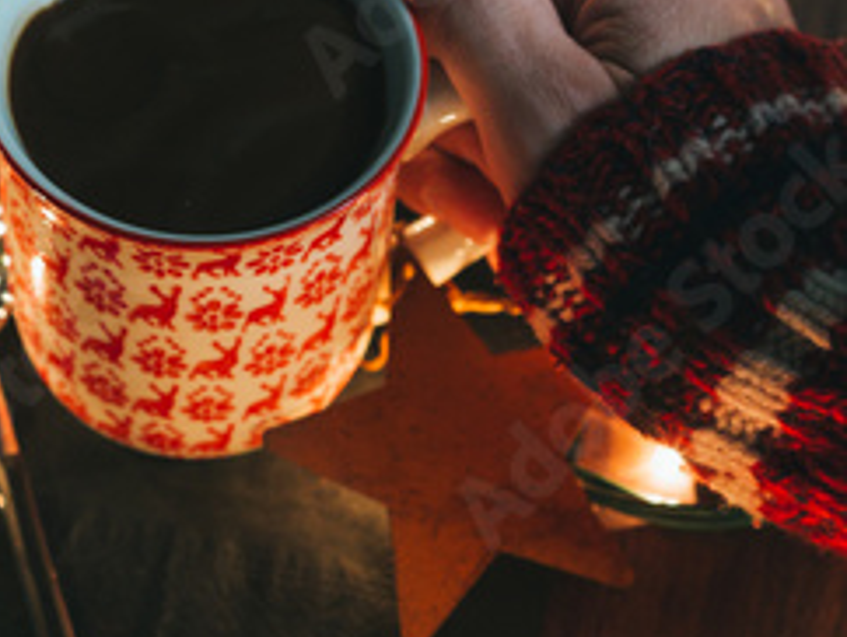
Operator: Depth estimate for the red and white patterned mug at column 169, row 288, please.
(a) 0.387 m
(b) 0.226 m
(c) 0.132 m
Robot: a
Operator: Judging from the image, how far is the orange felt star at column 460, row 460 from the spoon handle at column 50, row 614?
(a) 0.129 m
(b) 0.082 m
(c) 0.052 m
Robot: b
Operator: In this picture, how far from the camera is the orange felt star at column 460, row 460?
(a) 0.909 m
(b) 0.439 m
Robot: b
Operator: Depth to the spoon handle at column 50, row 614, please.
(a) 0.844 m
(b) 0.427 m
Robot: b
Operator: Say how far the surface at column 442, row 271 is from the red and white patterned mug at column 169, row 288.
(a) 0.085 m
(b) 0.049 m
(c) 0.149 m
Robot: a
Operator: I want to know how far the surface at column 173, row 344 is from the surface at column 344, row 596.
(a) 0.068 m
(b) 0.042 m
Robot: a
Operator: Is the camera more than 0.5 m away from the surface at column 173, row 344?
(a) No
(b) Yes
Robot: a
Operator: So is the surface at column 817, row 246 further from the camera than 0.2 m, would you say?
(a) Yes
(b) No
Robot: a
